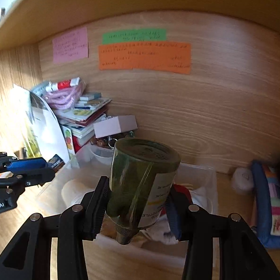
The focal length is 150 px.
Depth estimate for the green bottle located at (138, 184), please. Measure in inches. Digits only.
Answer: 3.2
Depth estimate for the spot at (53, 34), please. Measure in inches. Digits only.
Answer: 10.9
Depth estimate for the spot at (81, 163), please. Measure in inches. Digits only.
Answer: 11.0
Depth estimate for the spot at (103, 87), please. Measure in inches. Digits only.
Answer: 13.2
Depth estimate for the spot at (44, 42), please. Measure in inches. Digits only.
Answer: 12.3
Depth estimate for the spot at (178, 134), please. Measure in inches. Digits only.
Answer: 12.7
